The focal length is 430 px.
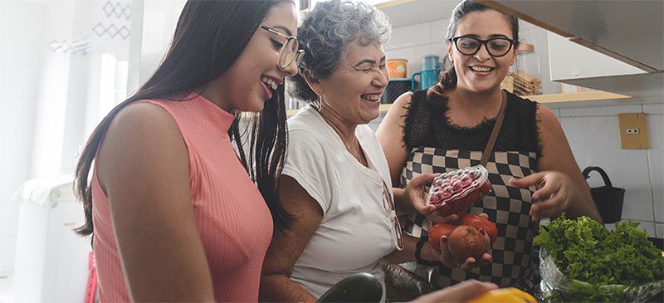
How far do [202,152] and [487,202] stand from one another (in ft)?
2.30

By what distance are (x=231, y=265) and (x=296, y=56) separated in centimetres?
32

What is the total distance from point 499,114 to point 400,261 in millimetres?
432

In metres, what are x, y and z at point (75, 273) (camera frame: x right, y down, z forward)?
(-0.91, 0.43, 1.51)

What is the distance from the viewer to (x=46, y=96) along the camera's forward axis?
142cm

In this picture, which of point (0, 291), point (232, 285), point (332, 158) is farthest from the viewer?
point (0, 291)

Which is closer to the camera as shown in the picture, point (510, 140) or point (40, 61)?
point (510, 140)

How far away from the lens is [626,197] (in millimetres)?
1375

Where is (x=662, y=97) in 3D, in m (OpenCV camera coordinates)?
(0.99, -0.16, 1.28)

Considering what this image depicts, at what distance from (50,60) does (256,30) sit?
46.9 inches

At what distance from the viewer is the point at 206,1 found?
0.58 meters

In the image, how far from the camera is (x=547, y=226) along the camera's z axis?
2.44ft

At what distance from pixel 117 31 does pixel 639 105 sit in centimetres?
179

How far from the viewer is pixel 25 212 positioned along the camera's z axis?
4.57 feet

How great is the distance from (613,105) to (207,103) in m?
1.34

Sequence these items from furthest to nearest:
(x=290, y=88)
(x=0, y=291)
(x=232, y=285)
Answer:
(x=0, y=291) → (x=290, y=88) → (x=232, y=285)

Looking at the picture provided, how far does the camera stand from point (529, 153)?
1.02m

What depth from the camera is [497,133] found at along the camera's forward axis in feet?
3.34

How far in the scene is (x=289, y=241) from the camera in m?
0.74

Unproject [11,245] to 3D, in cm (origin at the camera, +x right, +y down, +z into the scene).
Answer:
(-105, 31, 140)

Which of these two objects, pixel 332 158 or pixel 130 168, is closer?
pixel 130 168

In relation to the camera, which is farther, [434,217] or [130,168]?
[434,217]

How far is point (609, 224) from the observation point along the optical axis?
1370mm
